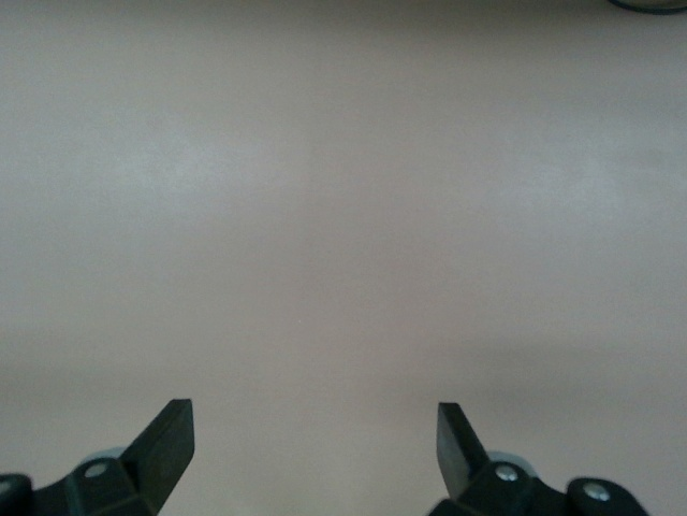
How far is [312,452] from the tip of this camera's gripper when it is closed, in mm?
525

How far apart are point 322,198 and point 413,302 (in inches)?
8.03

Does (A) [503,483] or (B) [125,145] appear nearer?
(A) [503,483]

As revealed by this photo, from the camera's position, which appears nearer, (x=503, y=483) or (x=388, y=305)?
(x=503, y=483)

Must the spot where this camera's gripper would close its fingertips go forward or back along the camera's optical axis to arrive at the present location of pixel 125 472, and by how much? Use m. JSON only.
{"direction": "back", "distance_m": 0.051}

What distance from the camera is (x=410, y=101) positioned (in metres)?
0.598

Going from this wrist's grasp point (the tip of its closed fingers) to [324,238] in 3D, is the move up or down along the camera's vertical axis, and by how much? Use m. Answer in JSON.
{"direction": "up", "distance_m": 0.091}

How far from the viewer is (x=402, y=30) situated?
0.590 m

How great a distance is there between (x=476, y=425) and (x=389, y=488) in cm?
16.5

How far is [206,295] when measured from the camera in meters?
0.617

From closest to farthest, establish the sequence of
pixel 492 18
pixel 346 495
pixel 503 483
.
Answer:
pixel 503 483
pixel 492 18
pixel 346 495

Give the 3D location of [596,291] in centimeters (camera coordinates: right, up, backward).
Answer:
(37.1, -4.8, -61.1)

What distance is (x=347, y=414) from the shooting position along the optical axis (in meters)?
0.627

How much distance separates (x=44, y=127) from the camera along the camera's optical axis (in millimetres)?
600

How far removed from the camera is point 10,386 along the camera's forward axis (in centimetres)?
62.6

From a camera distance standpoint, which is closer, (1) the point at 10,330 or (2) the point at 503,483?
(2) the point at 503,483

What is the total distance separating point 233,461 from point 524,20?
0.780m

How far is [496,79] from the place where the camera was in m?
0.595

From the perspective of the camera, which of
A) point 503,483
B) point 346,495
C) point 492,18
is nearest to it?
point 503,483

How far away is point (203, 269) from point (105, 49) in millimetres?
344

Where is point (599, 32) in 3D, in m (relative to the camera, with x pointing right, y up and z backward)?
(0.363, 0.325, -0.589)

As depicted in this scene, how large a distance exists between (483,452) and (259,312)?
0.532 meters

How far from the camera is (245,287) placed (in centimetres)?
61.7

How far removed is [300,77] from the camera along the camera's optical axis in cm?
59.5

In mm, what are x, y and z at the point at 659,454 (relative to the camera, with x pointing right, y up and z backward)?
(475, -295, -625)

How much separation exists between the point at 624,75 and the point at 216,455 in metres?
0.825

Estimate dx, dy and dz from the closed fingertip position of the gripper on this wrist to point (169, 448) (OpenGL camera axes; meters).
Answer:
(-0.045, 0.001, 0.035)
